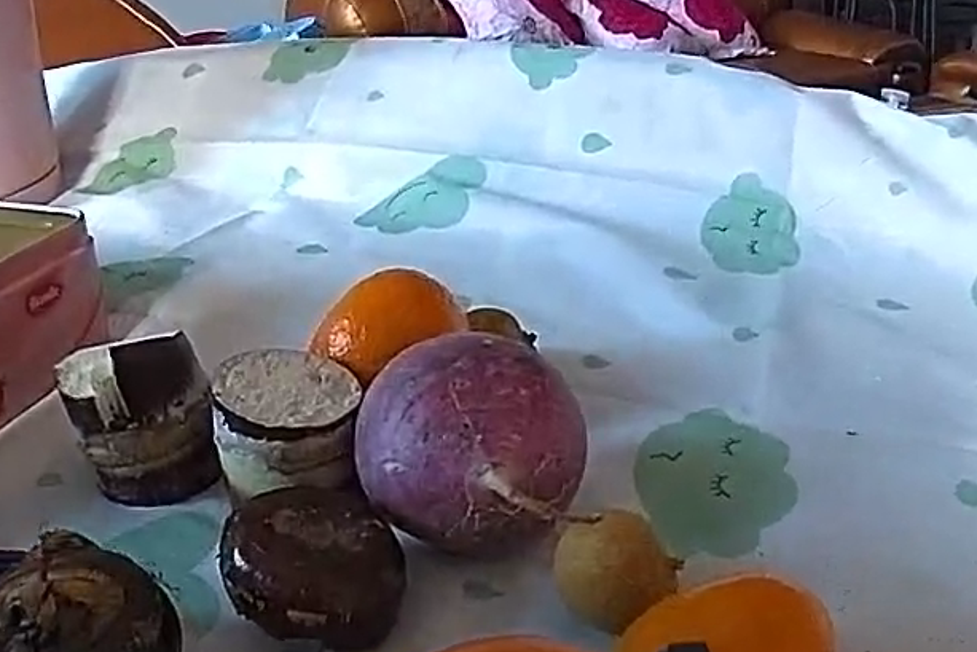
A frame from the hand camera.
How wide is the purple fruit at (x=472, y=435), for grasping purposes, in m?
0.050 meters
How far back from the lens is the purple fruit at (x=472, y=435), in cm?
20.2 centimeters
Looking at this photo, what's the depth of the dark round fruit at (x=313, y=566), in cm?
19.0 centimeters
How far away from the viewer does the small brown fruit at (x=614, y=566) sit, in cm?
19.4 centimeters
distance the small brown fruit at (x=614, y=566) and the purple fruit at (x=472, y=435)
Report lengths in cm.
4.0 centimeters
